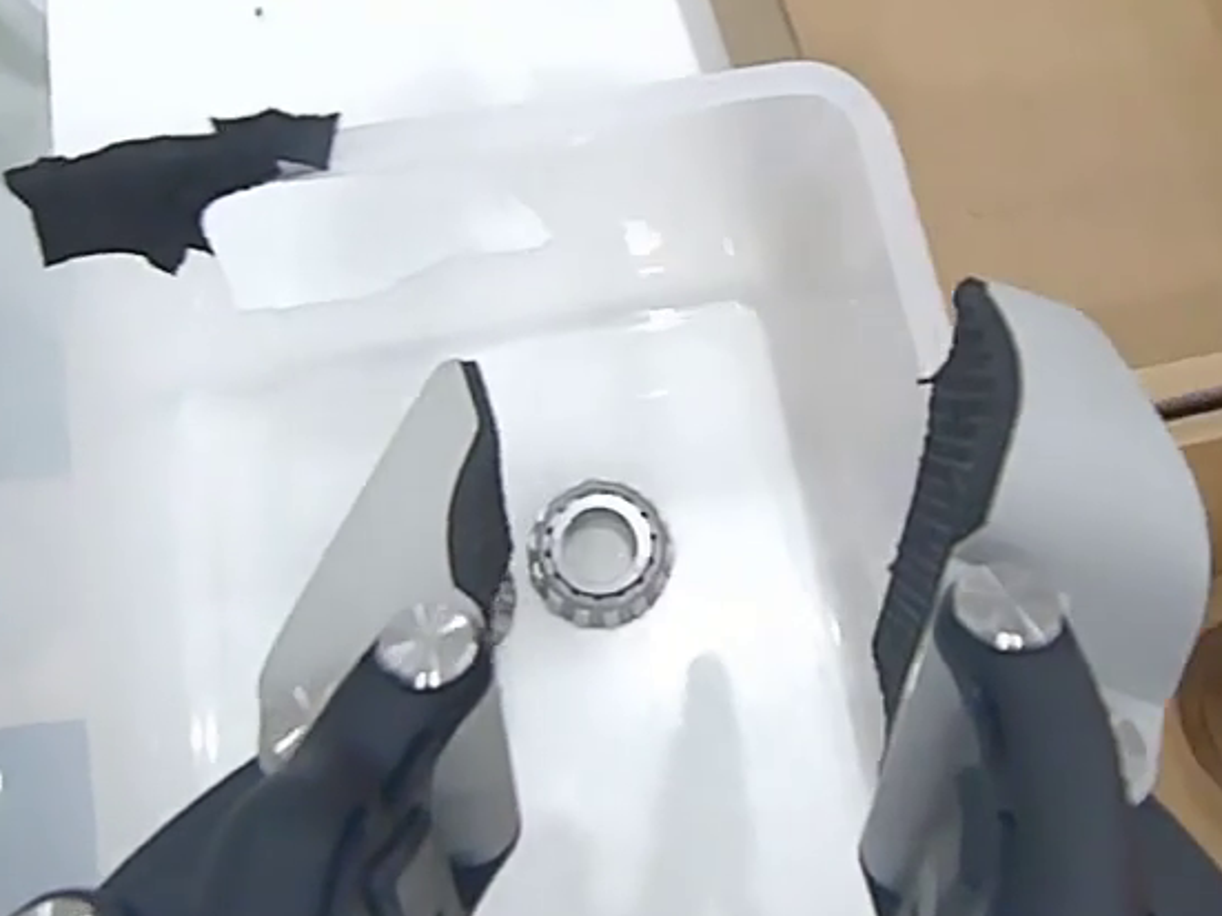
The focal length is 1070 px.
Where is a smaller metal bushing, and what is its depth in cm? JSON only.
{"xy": [597, 557], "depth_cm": 28.6}
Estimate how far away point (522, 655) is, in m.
0.279
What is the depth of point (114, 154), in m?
0.213
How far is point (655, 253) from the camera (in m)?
0.286
